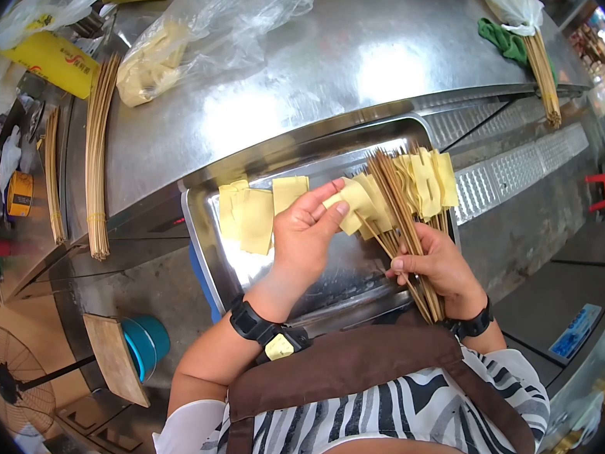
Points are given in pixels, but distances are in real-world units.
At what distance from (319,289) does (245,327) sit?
154 millimetres

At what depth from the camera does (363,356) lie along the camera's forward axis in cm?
20.8

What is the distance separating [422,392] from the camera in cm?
15.8

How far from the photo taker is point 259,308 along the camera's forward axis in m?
0.247

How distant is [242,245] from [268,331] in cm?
14.1

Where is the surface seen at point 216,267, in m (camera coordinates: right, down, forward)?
(-0.127, 0.061, 0.335)

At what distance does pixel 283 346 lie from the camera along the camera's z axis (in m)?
0.234

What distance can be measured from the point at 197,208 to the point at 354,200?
0.222m

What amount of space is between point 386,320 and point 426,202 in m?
0.175

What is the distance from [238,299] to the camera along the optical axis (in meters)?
0.262

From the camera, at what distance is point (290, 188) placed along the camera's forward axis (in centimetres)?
34.9

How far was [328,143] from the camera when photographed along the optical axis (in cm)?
36.4

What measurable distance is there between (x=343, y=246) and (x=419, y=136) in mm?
213

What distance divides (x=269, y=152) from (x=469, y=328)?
1.314 ft

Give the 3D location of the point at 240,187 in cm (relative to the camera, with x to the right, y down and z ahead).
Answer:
(-9.5, -6.0, 35.2)

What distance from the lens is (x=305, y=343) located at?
23.5cm

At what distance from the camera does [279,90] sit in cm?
25.2

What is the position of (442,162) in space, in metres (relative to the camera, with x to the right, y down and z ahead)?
(0.206, -0.092, 0.298)
